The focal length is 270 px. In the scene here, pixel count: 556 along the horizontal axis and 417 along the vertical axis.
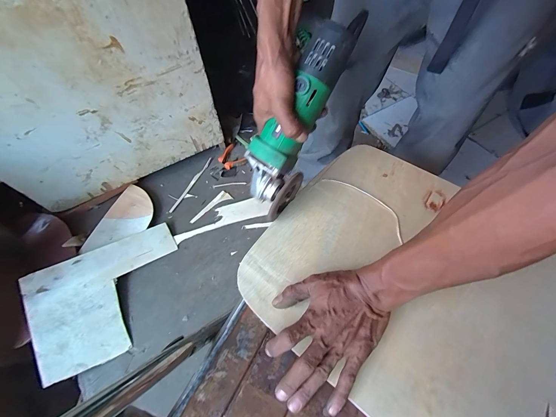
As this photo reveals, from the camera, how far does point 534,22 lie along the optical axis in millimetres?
377

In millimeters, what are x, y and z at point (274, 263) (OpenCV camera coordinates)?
(-6, 79, 388)

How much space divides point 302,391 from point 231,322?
11.6cm

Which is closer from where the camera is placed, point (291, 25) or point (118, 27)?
point (291, 25)

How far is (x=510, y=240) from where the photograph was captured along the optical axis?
192 millimetres

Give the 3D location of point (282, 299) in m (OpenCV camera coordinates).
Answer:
(0.006, 0.118, 0.346)

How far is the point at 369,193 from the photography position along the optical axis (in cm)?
45.0

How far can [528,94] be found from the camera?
106.2 cm

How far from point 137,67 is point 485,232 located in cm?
77.7

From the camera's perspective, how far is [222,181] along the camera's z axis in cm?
97.8

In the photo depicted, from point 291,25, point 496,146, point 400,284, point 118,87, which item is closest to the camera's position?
point 400,284

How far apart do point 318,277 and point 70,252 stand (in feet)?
2.680

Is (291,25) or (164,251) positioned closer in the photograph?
(291,25)

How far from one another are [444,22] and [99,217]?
3.358 ft

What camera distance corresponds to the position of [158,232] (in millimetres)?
850

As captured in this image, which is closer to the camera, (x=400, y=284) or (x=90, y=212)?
(x=400, y=284)

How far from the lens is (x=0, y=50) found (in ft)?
1.697

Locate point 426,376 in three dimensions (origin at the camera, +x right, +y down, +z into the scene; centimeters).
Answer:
(17.7, 20.1, 32.1)

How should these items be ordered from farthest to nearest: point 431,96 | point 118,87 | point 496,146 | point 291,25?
point 496,146, point 118,87, point 431,96, point 291,25

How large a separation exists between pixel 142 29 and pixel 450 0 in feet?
2.012

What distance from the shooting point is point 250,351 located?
334 mm

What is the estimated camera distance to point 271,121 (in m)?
0.376

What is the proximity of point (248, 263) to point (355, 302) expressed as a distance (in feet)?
0.506
